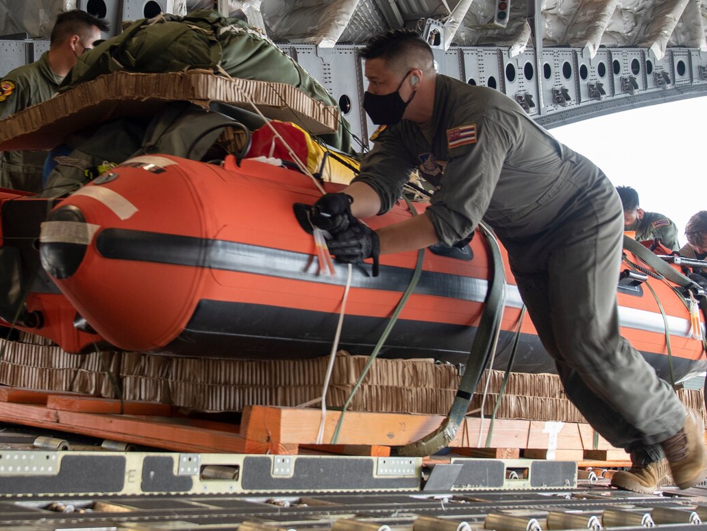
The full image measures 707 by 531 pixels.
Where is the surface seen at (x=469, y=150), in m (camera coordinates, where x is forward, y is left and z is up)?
(3.34, -0.39, 0.39)

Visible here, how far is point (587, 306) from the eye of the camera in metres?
3.73

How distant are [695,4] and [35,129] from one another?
1069 centimetres

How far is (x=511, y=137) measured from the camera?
349cm

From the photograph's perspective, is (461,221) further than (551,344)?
No

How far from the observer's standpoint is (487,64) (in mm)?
10427

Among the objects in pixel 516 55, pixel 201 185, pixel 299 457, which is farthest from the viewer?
pixel 516 55

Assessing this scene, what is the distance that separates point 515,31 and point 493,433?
783cm

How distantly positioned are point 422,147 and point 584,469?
1.86m

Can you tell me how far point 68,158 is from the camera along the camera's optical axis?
4271 millimetres

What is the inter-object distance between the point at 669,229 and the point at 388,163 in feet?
14.7

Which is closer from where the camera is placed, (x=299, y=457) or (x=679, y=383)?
(x=299, y=457)

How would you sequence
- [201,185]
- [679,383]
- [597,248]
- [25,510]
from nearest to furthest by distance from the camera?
1. [25,510]
2. [201,185]
3. [597,248]
4. [679,383]

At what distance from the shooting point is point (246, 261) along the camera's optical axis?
3.10 meters

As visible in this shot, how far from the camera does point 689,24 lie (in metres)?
12.9

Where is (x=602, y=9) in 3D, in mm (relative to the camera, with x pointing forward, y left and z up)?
(11490, -2876, 2972)

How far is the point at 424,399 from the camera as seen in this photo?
3643 mm

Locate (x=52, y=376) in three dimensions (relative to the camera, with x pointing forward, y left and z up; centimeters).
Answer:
(378, 117, -43)

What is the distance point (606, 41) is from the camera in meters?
12.2

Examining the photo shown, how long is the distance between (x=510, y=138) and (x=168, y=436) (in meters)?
1.54

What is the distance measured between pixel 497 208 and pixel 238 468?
1675mm

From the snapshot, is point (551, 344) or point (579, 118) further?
point (579, 118)

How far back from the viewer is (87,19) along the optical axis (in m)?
5.13
